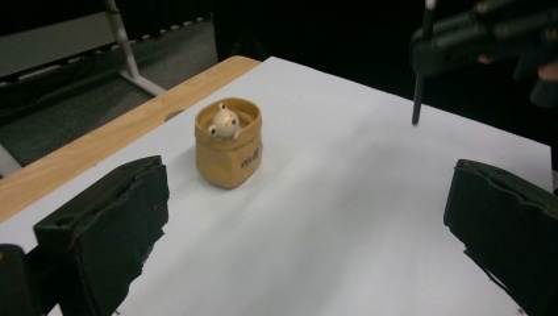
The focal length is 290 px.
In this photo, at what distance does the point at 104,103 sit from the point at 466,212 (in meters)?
1.83

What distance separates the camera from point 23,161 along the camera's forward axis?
1.23 meters

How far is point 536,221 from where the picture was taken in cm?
6.2

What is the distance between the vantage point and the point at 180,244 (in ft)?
0.94

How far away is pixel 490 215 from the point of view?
0.240 feet

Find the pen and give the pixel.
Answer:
[416, 92]

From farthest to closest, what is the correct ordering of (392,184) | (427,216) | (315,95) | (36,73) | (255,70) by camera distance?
(36,73) → (255,70) → (315,95) → (392,184) → (427,216)

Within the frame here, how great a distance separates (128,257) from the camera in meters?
0.07

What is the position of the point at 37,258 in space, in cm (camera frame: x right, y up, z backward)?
(-4.7, -2.0, -5.6)

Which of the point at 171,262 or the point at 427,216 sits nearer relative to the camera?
the point at 171,262

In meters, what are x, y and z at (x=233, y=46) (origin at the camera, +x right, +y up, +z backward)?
(-0.226, 0.568, -1.458)

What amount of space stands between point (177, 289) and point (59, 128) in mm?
1536

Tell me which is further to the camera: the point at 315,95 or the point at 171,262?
the point at 315,95

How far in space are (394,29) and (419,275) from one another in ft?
2.56

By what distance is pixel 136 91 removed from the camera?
166.3cm

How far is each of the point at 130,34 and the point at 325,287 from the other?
2.34m

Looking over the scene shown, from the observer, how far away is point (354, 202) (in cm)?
33.3

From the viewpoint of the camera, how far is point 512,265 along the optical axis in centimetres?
6.8
